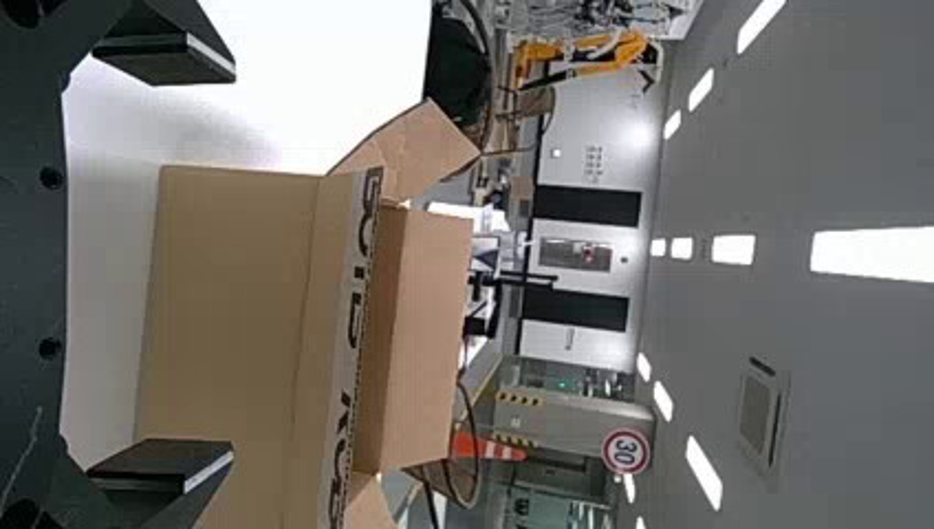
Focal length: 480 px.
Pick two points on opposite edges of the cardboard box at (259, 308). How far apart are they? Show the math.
Actual size ≈ 24.7 cm
Opposite edges: (151, 298), (458, 329)
Size in the image = √((458 - 151)² + (329 - 298)²) = 309 px
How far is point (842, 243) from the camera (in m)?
2.939
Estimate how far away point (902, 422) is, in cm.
233.5
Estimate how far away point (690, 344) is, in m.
6.177
